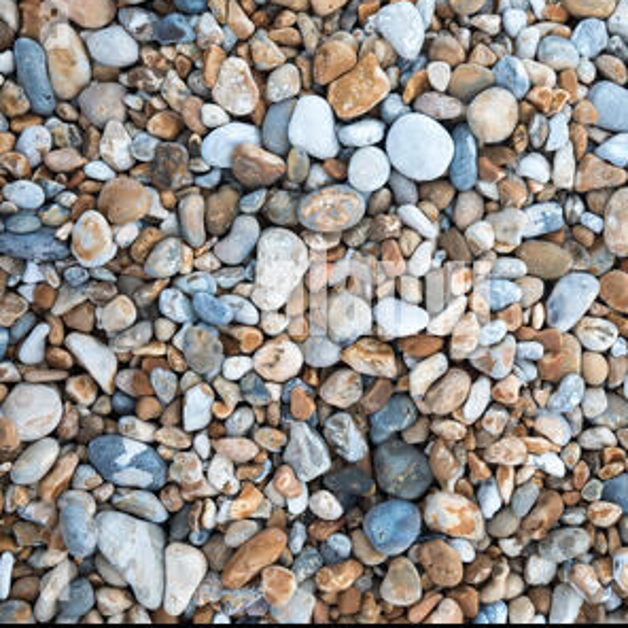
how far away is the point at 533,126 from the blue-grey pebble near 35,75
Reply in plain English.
Close to 28.6 centimeters.
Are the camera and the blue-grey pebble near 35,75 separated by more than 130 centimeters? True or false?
False.
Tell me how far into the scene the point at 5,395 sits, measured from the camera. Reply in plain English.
I'd say 60.1 centimeters.
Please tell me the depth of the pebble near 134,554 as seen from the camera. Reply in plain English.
About 59.4 centimeters from the camera.
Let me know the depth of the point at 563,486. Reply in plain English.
Roughly 62.6 centimeters from the viewpoint.
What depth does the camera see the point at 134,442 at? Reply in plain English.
Estimated at 60.5 centimeters.
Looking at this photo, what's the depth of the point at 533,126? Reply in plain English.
That's 61.1 centimeters.
